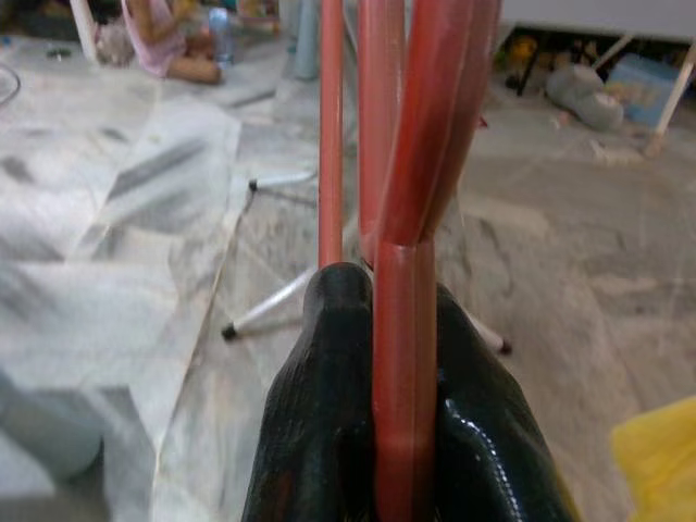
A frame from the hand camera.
<question>Give me the range from the camera to the surface at (137, 409). No need to be exact.</question>
<answer>796 mm</answer>
<question>What's the range from the camera to the surface at (261, 361)? No need to be exact.</question>
<answer>882 mm</answer>
<question>what is distance of the surface at (159, 232) to the camera
No need to be exact.</question>
<answer>1085 mm</answer>
<question>The surface at (201, 353) is how far from the camera? No need to be exact.</question>
<answer>879 mm</answer>
